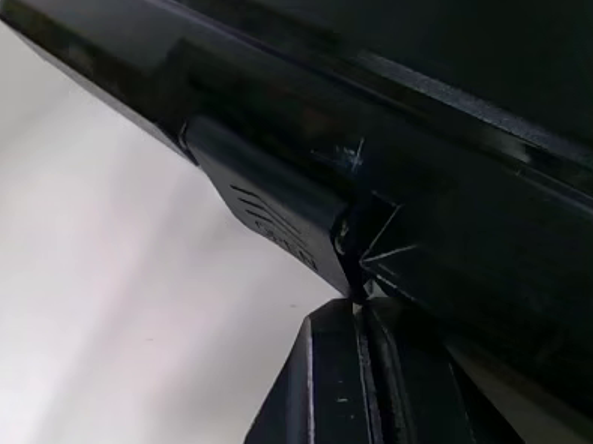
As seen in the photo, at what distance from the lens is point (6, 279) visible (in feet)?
0.469

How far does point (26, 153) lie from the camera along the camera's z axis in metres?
0.159

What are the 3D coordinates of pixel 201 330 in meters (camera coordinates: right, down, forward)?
(-0.019, 0.022, 0.116)

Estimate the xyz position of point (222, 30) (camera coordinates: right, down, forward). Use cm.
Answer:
(-1.1, -2.8, 8.7)

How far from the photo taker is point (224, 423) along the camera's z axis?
0.349ft

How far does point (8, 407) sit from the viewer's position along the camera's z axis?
0.416 feet

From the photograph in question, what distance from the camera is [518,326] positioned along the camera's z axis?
0.066m

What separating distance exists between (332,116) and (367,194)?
0.011m

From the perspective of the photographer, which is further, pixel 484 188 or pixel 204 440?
pixel 204 440

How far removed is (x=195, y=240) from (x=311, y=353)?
61mm

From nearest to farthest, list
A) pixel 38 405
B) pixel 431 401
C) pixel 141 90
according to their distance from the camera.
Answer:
1. pixel 431 401
2. pixel 141 90
3. pixel 38 405

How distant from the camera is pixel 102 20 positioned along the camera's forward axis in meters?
0.099

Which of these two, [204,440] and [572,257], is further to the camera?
[204,440]

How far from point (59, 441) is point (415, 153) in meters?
0.095

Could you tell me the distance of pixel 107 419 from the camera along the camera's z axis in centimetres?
11.6

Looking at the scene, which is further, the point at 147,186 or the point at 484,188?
the point at 147,186

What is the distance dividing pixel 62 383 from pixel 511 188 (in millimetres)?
102

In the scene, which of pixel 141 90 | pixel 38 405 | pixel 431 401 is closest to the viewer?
pixel 431 401

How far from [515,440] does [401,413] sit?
12 mm

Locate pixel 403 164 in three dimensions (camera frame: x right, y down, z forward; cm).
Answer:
(1.3, -0.7, 7.2)

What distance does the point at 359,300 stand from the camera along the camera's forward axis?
8.2 centimetres

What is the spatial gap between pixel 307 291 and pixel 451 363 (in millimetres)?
44

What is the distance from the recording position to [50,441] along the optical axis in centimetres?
11.9
